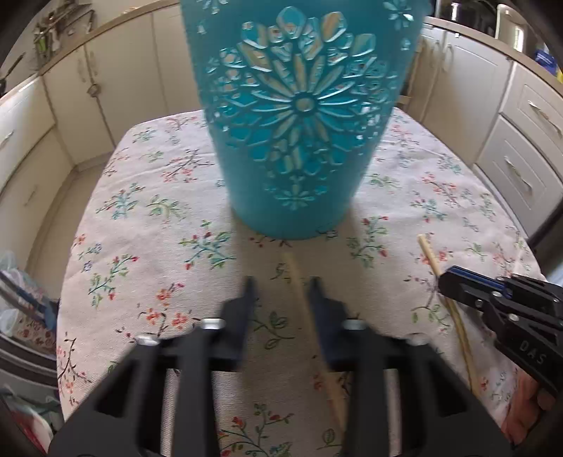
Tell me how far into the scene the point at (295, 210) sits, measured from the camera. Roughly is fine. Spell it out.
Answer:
One hundred twenty-two millimetres.
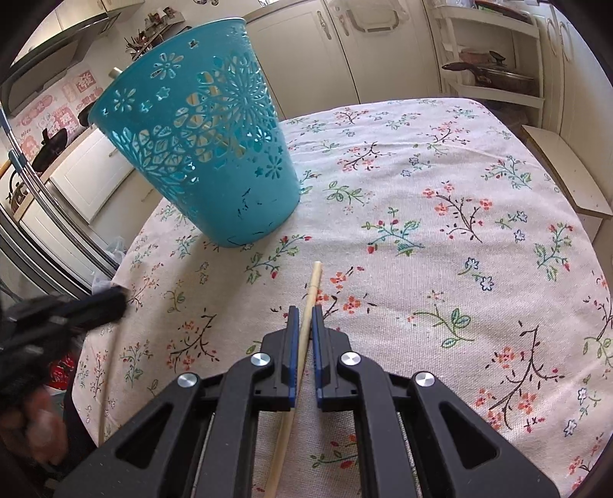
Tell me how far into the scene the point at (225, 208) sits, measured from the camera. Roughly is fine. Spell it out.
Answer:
One hundred fifty-eight millimetres.
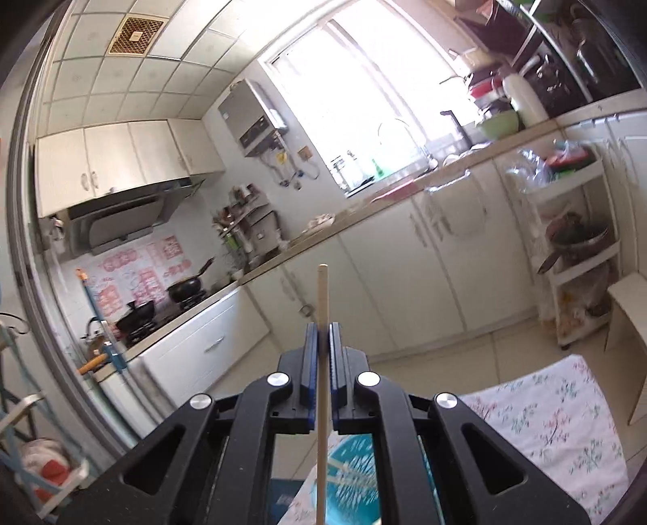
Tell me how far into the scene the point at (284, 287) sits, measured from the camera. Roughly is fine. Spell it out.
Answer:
One thousand three hundred fifty-two millimetres.
